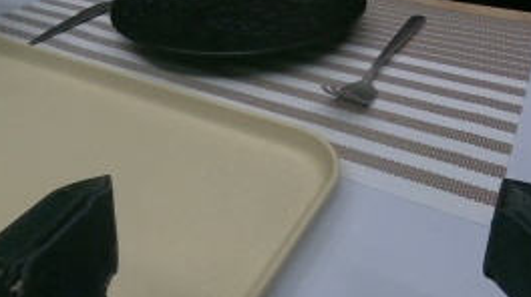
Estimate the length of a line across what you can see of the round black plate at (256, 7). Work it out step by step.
Actual size ≈ 20.0 cm
Edges: (113, 9), (363, 9)
Apparent size = 363 − 113 = 250 px
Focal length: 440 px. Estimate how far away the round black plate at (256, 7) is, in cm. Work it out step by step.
Distance = focal length × actual size / apparent size = 440 × 20.0 / 250 = 35.2 cm
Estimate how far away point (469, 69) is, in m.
0.31
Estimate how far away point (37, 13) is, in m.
0.42
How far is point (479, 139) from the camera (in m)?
0.25
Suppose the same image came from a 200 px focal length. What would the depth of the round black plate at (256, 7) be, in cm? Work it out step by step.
Distance = focal length × actual size / apparent size = 200 × 20.0 / 250 = 16.0 cm
